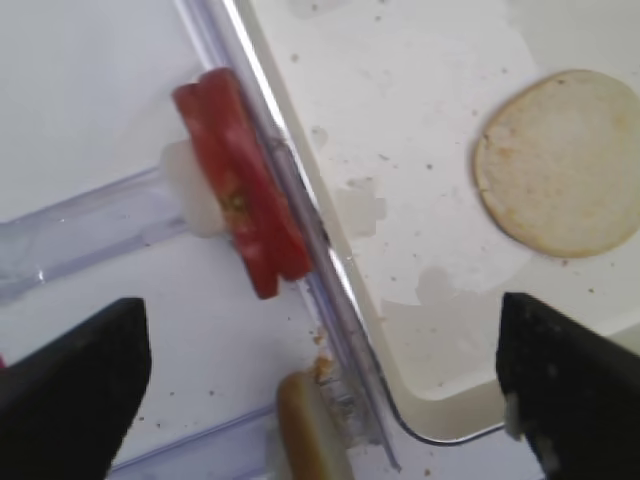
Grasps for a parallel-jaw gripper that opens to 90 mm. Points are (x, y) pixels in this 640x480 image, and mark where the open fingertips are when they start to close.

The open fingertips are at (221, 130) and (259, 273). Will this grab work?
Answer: No

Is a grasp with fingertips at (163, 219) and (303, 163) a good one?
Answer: Yes

